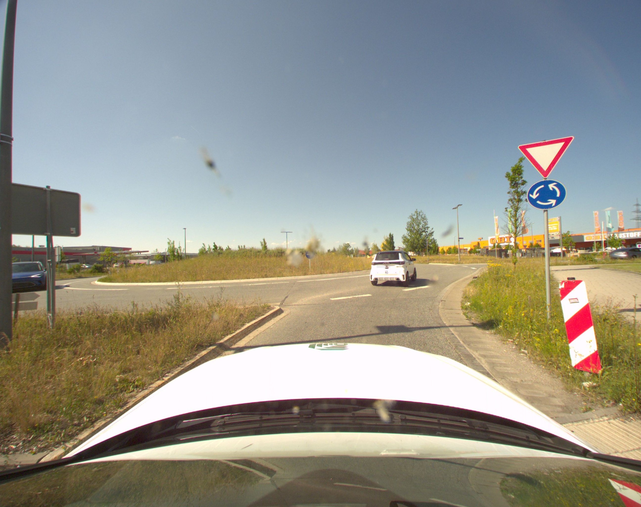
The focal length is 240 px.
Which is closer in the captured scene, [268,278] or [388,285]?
[388,285]

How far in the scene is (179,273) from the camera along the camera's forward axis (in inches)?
626

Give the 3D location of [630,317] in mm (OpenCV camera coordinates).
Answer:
(5972, 1256, 4694)

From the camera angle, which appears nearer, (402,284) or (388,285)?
(402,284)

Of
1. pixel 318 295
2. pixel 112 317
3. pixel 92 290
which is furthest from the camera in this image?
pixel 92 290

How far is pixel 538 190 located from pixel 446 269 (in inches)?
565

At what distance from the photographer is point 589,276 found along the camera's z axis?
10.6 meters

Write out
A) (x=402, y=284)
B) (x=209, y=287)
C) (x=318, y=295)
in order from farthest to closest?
(x=209, y=287), (x=402, y=284), (x=318, y=295)

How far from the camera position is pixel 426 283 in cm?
1034

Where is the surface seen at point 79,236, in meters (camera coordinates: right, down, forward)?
(-5.11, -0.32, 5.00)

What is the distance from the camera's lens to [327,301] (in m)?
7.35

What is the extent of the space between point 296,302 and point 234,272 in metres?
10.2

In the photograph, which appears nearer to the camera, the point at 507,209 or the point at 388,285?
the point at 507,209

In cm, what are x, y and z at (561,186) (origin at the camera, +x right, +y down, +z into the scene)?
(461, -126, 468)

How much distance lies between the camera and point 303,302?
726 centimetres

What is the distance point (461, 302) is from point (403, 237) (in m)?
50.4

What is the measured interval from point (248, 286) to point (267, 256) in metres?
10.0

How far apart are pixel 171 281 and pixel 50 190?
10254 mm

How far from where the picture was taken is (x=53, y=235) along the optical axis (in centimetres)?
463

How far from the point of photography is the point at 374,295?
26.2ft

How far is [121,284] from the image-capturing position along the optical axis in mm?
14000

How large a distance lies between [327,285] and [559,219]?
5015 cm

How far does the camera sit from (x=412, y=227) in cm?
5343
